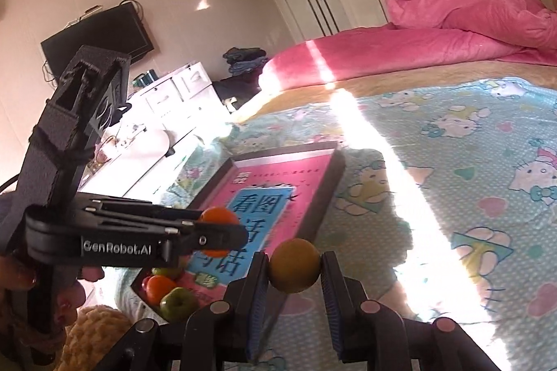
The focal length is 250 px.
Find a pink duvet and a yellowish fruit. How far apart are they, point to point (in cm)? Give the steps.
Pink duvet: pixel (464, 15), depth ≈ 48.2 cm
Yellowish fruit: pixel (295, 266), depth ≈ 11.9 cm
Gap in the image plane ≈ 76.1 cm
Depth gap = 48.2 − 11.9 = 36.3 cm
Straight-line distance = √(gap in the image plane² + depth gap²) = √(76.1² + 36.3²) = 84.3 cm
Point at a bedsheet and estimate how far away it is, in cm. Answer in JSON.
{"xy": [477, 205], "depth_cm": 21.3}
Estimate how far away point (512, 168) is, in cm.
21.9
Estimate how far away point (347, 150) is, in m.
0.393
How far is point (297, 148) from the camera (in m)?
0.393
